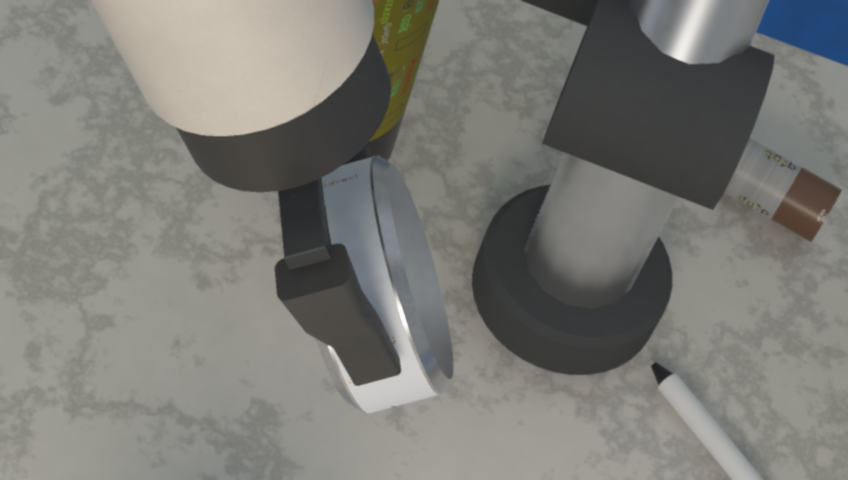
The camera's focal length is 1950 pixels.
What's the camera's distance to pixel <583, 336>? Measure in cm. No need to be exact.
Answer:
96 cm
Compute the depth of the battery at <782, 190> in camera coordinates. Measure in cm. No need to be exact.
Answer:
105 cm
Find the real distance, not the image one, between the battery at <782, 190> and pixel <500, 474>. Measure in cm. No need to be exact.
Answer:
23 cm
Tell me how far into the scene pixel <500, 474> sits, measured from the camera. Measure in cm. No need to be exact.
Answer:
95 cm
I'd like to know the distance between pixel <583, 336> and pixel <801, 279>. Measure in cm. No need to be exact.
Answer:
16 cm
